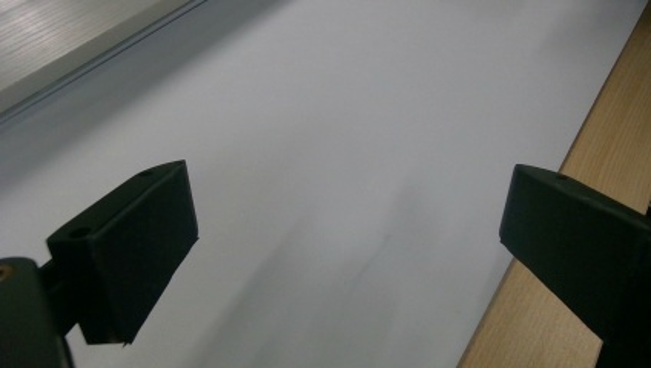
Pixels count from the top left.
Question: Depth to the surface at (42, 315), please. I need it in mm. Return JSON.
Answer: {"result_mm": 52}

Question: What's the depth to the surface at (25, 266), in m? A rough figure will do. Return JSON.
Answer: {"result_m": 0.06}

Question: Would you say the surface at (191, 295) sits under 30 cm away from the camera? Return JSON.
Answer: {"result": true}

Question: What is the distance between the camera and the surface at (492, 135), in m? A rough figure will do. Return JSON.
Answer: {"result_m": 0.17}

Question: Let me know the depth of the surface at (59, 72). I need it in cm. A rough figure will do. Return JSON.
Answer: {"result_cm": 18}

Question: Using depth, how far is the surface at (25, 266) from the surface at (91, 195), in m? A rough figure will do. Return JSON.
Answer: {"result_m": 0.10}

